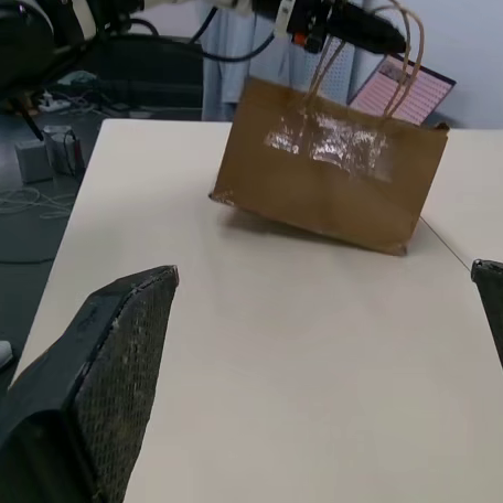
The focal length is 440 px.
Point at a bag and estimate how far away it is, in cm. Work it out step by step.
Location: (322, 167)
Edges: (250, 81), (444, 146)
Apparent size = √((444 − 250)² + (146 − 81)²) = 205 px
Real size ≈ 19.1 cm
Distance = focal length × real size / apparent size = 440 × 19.1 / 205 = 41.0 cm
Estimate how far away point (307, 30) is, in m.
0.359
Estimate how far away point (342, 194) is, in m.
0.414
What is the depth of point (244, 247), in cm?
40.8
